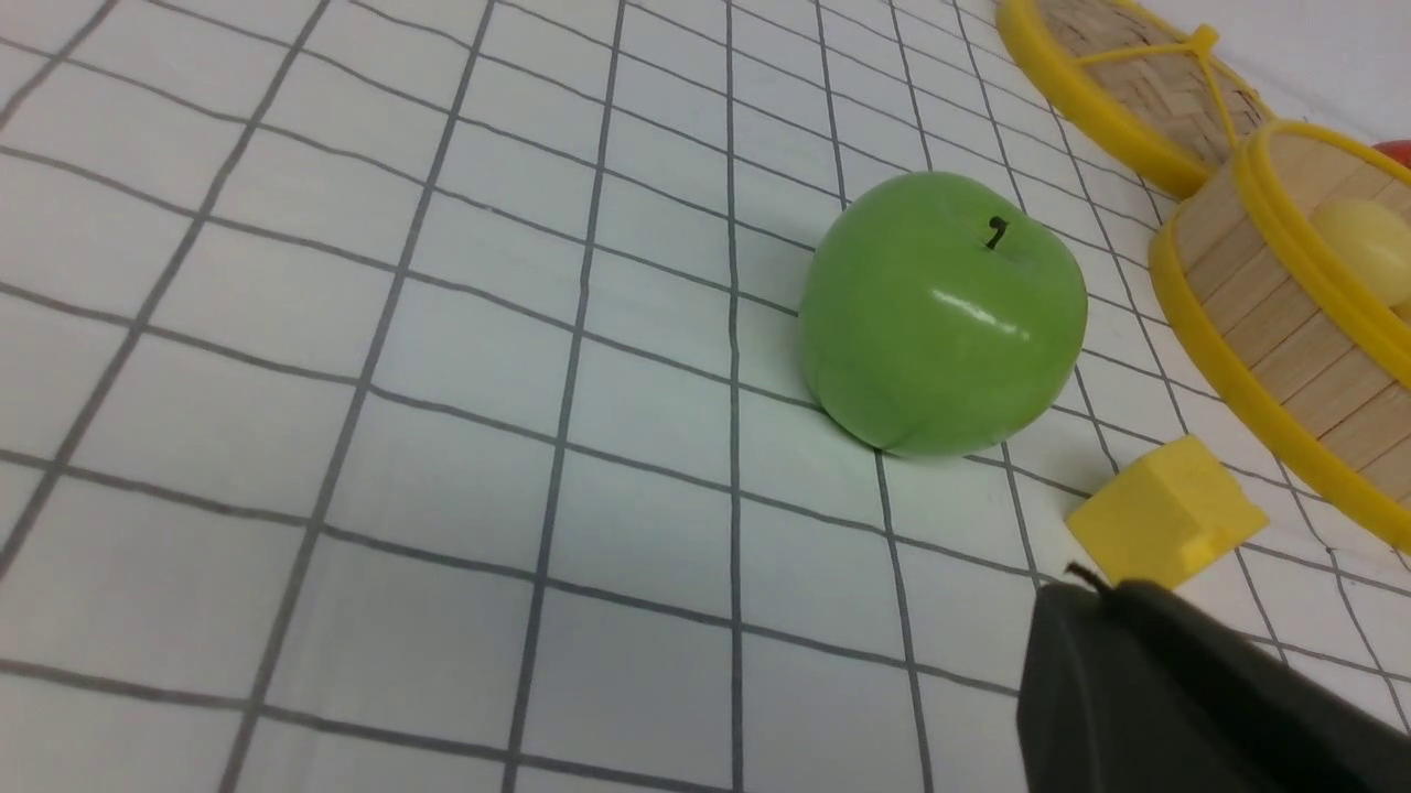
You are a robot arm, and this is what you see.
### To tow the basket at (1295, 343) closer to the centre of the photo, which side of it should the rope be tied to, right or left?
Left.

### Which side should I shove the basket at (1295, 343) from, left or right, so it slides out of the frame across the more distant side edge?
Right.

